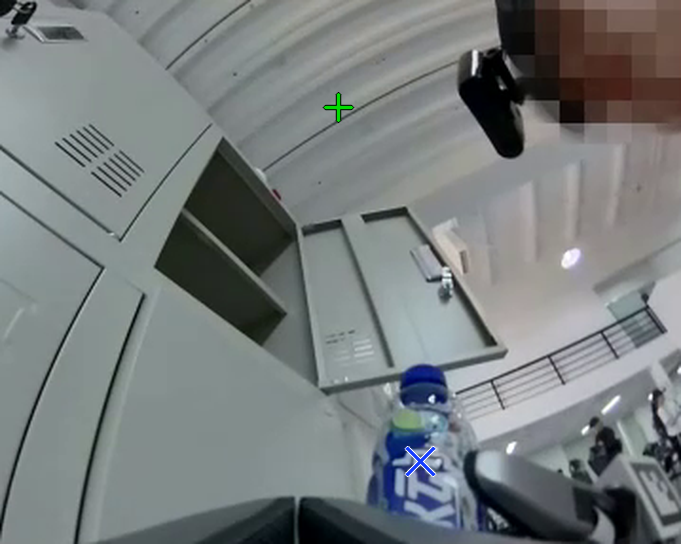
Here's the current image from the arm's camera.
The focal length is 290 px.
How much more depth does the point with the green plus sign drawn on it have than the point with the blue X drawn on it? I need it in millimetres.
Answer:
1354
